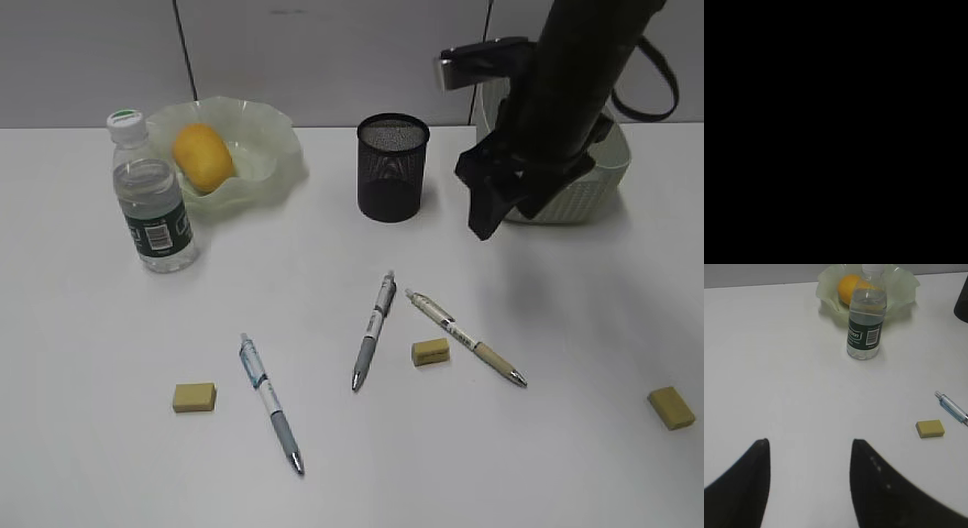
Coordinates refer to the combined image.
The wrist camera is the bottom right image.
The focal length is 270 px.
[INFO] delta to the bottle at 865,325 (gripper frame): Right by 9.5 cm; up by 1.1 cm; forward by 34.5 cm.
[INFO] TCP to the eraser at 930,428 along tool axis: 23.7 cm.
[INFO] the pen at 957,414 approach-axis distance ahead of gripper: 26.1 cm.
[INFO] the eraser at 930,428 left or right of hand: Right.
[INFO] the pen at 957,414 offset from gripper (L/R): Right by 22.1 cm.
